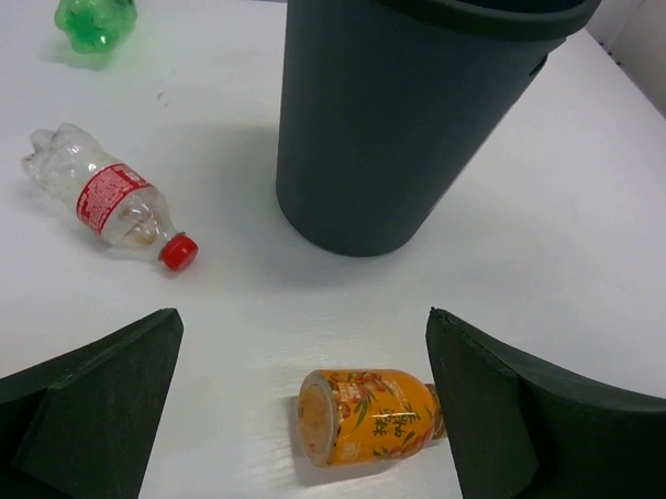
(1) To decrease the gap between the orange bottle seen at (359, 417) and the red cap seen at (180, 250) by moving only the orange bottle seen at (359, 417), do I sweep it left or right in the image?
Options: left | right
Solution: left
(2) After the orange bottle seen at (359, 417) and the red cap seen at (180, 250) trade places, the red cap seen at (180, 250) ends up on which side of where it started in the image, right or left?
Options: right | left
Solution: right
